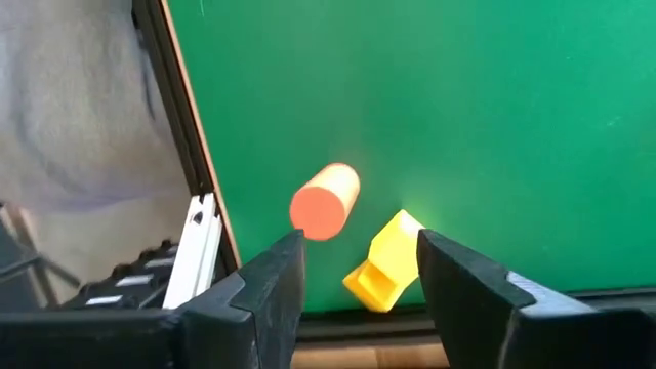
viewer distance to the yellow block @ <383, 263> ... 8.0 inches
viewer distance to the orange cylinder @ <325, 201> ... 6.8 inches
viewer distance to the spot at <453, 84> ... 7.8 inches
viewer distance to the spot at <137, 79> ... 15.6 inches
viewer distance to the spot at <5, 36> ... 14.1 inches
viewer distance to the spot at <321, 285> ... 9.8 inches
